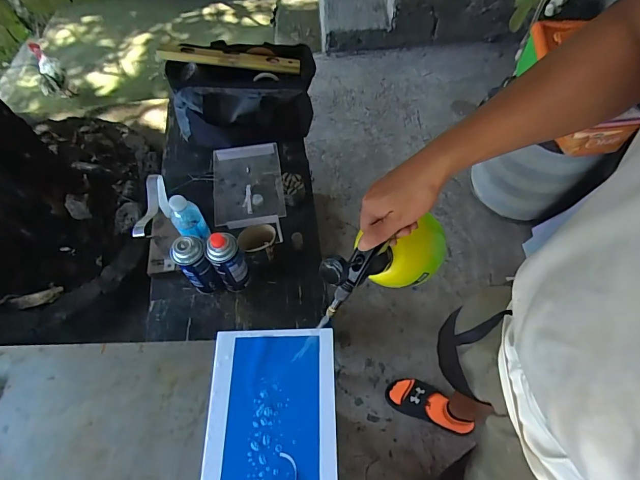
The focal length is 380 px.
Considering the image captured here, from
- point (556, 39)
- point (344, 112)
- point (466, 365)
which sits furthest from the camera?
point (344, 112)

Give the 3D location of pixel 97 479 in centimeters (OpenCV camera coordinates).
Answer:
(-33.1, 35.6, 57.2)

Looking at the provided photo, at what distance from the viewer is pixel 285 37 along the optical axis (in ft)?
7.858

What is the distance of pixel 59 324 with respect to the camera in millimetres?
1374

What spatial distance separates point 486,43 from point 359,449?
213.9 centimetres

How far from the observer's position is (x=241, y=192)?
88.5 cm

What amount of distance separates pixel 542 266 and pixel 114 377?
651 millimetres

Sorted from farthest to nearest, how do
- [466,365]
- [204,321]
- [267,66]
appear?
[267,66] > [204,321] > [466,365]

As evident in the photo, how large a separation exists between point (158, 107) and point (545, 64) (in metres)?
2.004

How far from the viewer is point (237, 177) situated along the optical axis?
91.1 cm

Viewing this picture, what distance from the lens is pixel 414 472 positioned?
118.9 centimetres

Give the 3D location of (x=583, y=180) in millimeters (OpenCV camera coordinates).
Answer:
(912, -207, 1331)

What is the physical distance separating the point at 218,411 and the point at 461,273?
3.818ft

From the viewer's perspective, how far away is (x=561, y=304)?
1.185ft

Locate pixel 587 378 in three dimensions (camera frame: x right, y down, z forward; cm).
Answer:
(22.8, 11.7, 32.7)

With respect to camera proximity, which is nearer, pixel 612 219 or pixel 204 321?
pixel 612 219

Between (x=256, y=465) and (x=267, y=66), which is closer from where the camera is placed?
(x=256, y=465)

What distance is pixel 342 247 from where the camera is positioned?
1619mm

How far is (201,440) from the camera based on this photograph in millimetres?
588

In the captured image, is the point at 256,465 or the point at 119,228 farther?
the point at 119,228

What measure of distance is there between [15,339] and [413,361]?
1390mm

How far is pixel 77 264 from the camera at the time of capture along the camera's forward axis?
1.554 meters

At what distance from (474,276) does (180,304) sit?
1.113 meters
